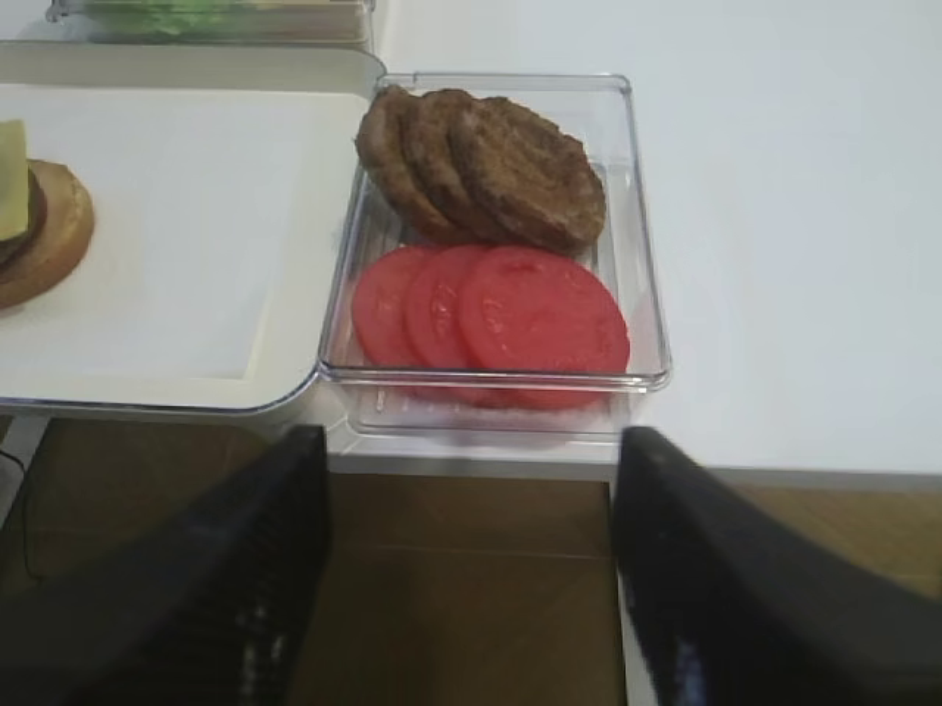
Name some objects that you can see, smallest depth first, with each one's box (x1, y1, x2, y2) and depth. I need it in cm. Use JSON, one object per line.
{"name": "red tomato slice", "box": [405, 244, 497, 404], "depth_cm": 29.5}
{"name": "red tomato slice", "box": [352, 247, 434, 368], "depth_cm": 30.9}
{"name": "red tomato slice", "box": [458, 247, 630, 409], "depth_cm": 31.0}
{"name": "brown burger patty", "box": [402, 90, 512, 243], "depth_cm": 32.2}
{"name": "brown burger patty", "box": [356, 87, 472, 244], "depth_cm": 32.8}
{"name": "yellow cheese slice", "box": [0, 121, 29, 241], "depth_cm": 33.9}
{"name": "brown burger patty", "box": [449, 99, 606, 254], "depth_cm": 34.5}
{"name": "brown burger bun", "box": [0, 160, 94, 309], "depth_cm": 34.7}
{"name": "brown burger patty", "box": [0, 171, 47, 266], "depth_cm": 34.8}
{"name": "clear plastic container", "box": [319, 74, 671, 435], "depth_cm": 39.0}
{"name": "white tray", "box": [0, 43, 383, 418], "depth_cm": 39.9}

